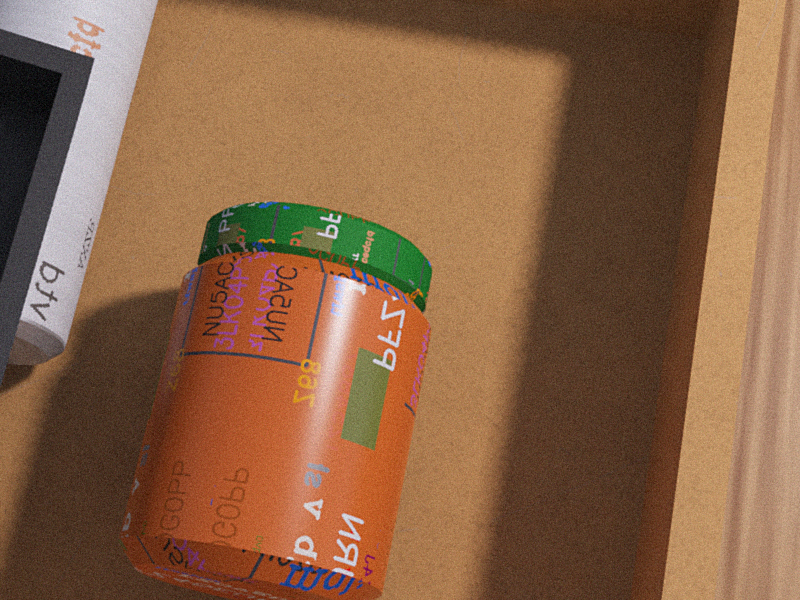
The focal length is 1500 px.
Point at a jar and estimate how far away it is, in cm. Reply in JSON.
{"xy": [283, 409], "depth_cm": 39.0}
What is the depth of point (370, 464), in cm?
39.9
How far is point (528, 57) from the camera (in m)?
0.502
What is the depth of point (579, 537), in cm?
45.1
